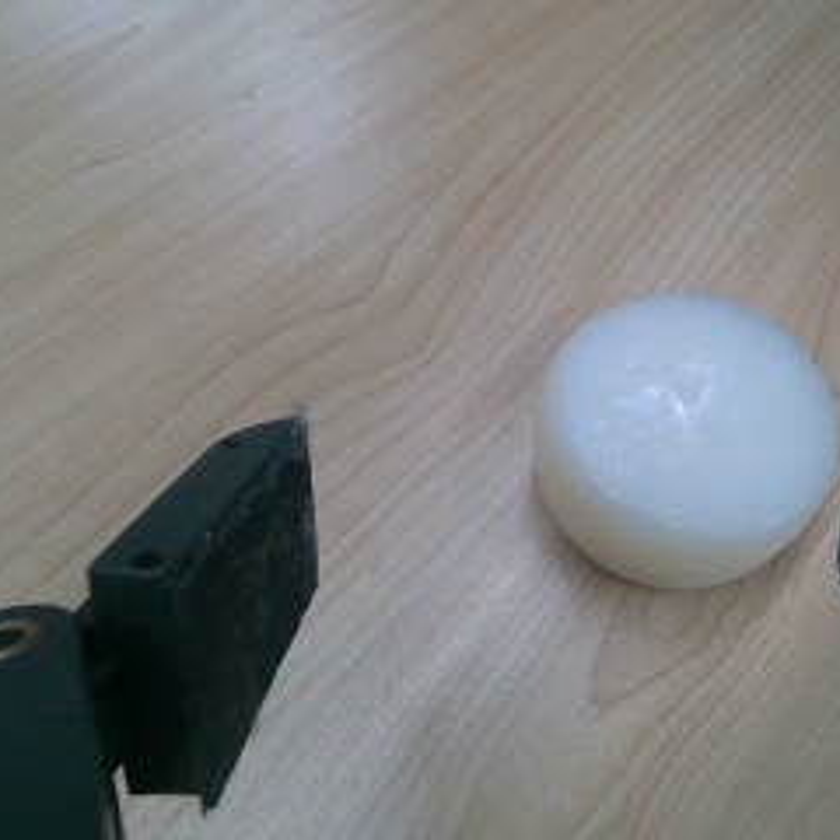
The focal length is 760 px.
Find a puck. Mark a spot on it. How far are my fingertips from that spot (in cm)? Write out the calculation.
Where the fingertips would meet: at (565, 470), depth ≈ 11.4 cm
Puck: at (687, 432), depth ≈ 15.5 cm
Forward = object depth - fingertip depth = 15.5 - 11.4 = 4.1 cm
Right of the fingertips ≈ 2.8 cm
Down from the fingertips ≈ -0.5 cm
Distance = √(forward² + right² + down²) = √(4.1² + 2.8² + (-0.5)²) = 5.0 cm
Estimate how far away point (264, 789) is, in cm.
15.8
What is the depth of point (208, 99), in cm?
26.3
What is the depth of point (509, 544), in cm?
18.3
